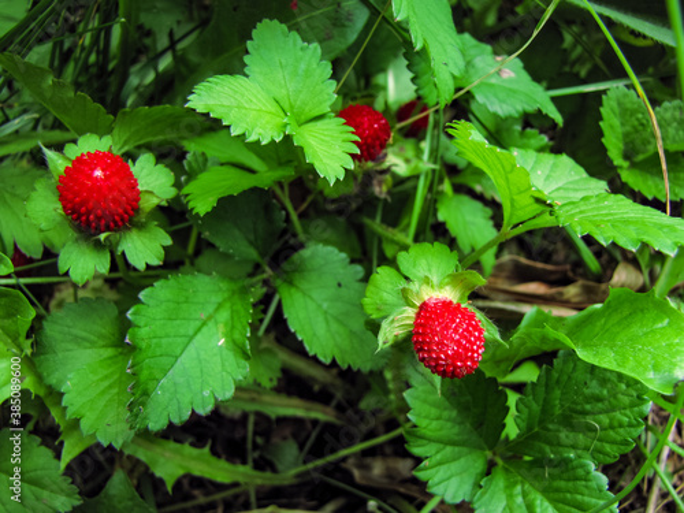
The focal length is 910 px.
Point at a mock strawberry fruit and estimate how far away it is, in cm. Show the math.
Pixel: (99, 192)
Edges: (73, 160), (126, 223)
Size in pixels = sqrt((126 - 73)^2 + (223 - 160)^2) = 82 px
Actual size ≈ 1.2 cm
Distance from the camera = focal length * actual size / size in pixels = 910 * 1.2 / 82 = 13.3 cm
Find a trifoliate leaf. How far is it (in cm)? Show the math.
Pixel: (188, 346)
Edges: (152, 430), (218, 277)
Size in pixels = sqrt((218 - 152)^2 + (430 - 277)^2) = 167 px
Actual size ≈ 2.5 cm
Distance from the camera = focal length * actual size / size in pixels = 910 * 2.5 / 167 = 13.6 cm
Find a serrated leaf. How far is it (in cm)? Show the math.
Pixel: (192, 463)
Edges: (123, 448), (285, 483)
Size in pixels = sqrt((285 - 123)^2 + (483 - 448)^2) = 166 px
Actual size ≈ 2.8 cm
Distance from the camera = focal length * actual size / size in pixels = 910 * 2.8 / 166 = 15.3 cm
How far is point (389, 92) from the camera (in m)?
0.172
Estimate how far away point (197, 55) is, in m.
0.158
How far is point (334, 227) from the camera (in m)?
0.164
